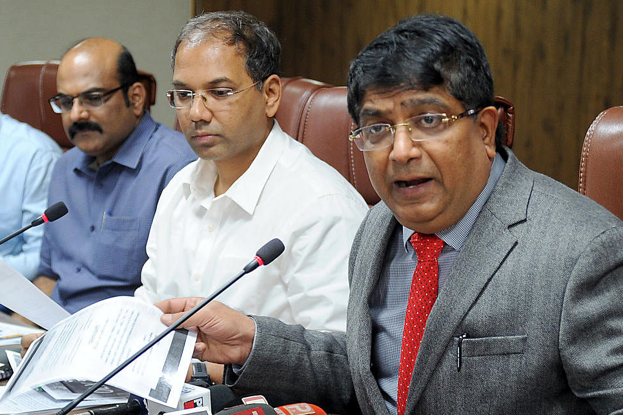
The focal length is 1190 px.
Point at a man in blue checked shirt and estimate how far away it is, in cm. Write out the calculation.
Location: (104, 177)
Edges: (92, 303), (115, 42)
Apparent span = sqrt((115 - 92)**2 + (303 - 42)**2) = 262 px
Physical span ~ 47.1 cm
Distance = focal length * physical span / apparent span = 1190 * 47.1 / 262 = 213.9 cm
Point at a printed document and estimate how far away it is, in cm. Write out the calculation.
Location: (105, 352)
Edges: (20, 363), (194, 343)
Apparent span = sqrt((194 - 20)**2 + (363 - 343)**2) = 175 px
Physical span ~ 20.8 cm
Distance = focal length * physical span / apparent span = 1190 * 20.8 / 175 = 141.4 cm
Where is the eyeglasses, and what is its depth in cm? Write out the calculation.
Location: (414, 129)
Edges: (348, 139), (482, 108)
Apparent span = sqrt((482 - 348)**2 + (139 - 108)**2) = 138 px
Physical span ~ 15.9 cm
Distance = focal length * physical span / apparent span = 1190 * 15.9 / 138 = 137.1 cm
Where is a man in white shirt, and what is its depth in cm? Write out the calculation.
Location: (246, 188)
Edges: (207, 14), (279, 318)
Apparent span = sqrt((279 - 207)**2 + (318 - 14)**2) = 312 px
Physical span ~ 47.5 cm
Distance = focal length * physical span / apparent span = 1190 * 47.5 / 312 = 181.2 cm
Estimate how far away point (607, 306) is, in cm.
129.5
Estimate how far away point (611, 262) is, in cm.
130.6
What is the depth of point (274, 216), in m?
1.747
